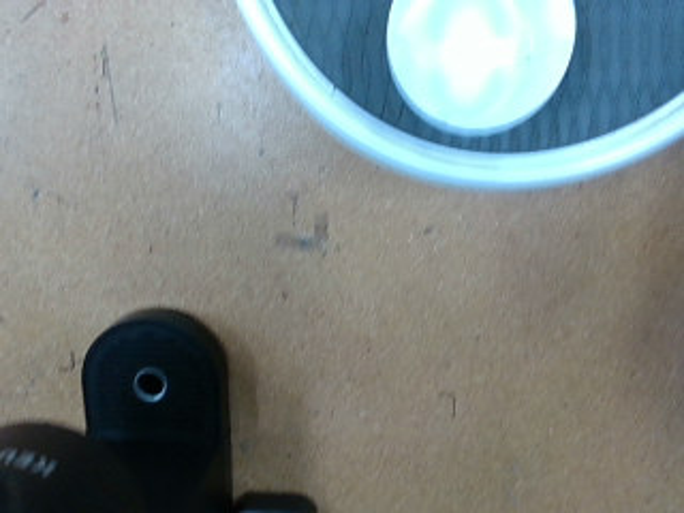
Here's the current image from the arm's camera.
[request] please estimate depth for the point at (x=161, y=313)
Report lengths in millimeters. Roughly is fine. Return JSON.
[reply] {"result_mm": 558}
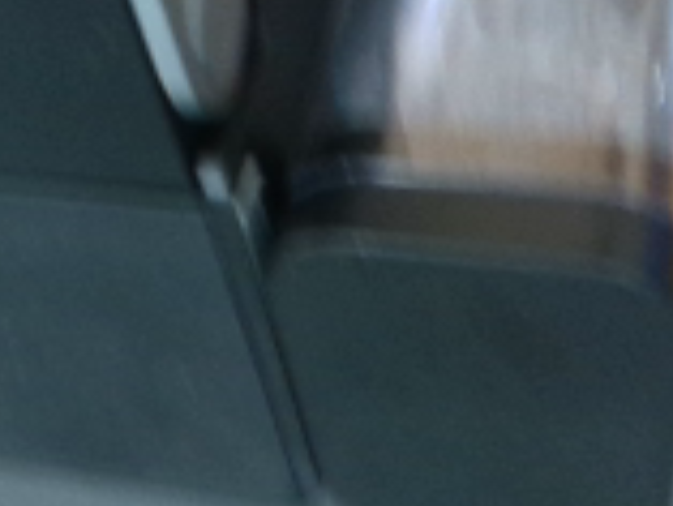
[request] please estimate depth for the point at (x=546, y=465)
Report lengths in millimeters. Roughly is fine. Return JSON.
[reply] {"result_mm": 277}
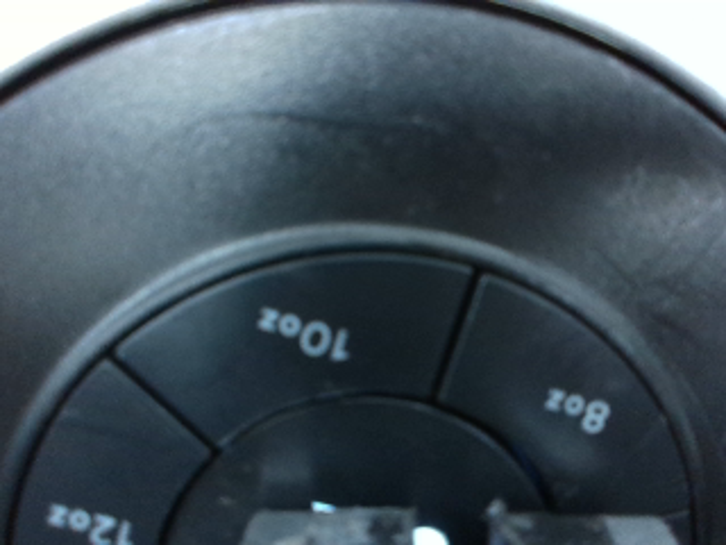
[request] please estimate depth for the point at (x=153, y=57)
Report lengths in millimeters. Roughly is fine. Return JSON.
[reply] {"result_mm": 56}
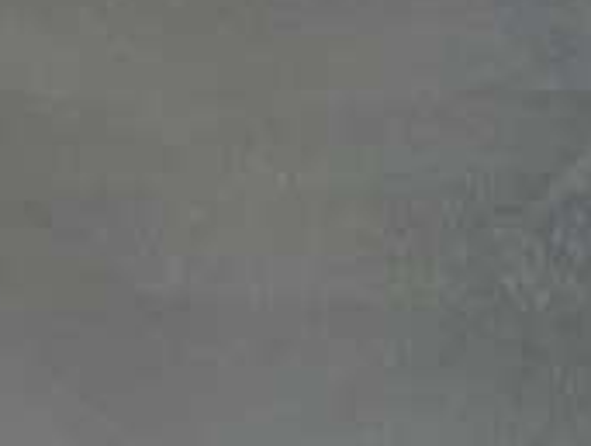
[request] please estimate depth for the point at (x=381, y=84)
Report lengths in millimeters. Roughly is fine. Return JSON.
[reply] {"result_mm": 313}
